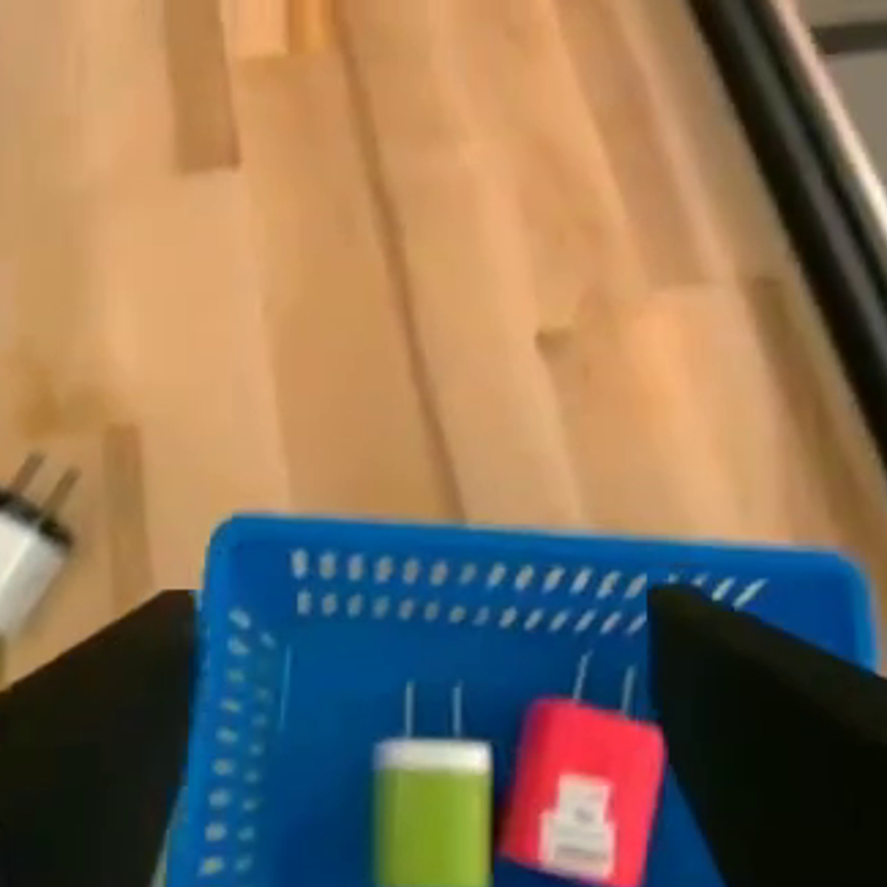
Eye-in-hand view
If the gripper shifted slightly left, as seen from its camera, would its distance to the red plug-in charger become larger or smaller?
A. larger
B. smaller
A.
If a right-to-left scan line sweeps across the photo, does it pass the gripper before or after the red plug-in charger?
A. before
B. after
B.
